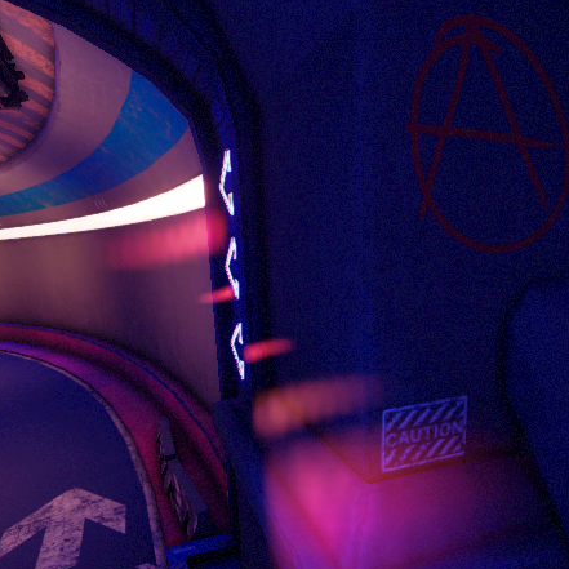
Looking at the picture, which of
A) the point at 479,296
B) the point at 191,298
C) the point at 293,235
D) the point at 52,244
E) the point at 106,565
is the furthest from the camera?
the point at 52,244

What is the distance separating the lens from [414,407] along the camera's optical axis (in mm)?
3754

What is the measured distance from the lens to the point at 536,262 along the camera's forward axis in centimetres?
406

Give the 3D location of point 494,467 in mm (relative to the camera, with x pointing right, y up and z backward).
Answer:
(1987, -1772, -4076)

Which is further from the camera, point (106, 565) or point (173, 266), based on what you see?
point (173, 266)

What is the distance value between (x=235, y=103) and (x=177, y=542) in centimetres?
904

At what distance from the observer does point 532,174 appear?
3.93 metres

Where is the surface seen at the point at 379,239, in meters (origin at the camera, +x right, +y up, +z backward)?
(0.74, 0.34, -3.45)

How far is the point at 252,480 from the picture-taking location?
467 centimetres

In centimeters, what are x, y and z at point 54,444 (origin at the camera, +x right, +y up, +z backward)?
(-830, -577, -1360)

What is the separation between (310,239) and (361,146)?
120 centimetres

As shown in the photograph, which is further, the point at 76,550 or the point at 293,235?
the point at 76,550

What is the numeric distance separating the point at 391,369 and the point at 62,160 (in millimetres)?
18462

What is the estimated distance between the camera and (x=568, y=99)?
398 cm

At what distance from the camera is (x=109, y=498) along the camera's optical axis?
34.6 ft

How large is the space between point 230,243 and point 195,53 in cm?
288

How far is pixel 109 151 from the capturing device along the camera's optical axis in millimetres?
14656

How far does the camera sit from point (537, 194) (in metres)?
3.98

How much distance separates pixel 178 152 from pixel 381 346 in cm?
885

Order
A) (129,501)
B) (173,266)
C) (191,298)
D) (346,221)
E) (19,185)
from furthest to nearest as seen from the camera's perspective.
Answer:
1. (19,185)
2. (173,266)
3. (191,298)
4. (129,501)
5. (346,221)

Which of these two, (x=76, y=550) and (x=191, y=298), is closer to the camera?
(x=76, y=550)

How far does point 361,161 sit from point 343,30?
1.04 meters

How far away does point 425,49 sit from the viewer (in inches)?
135
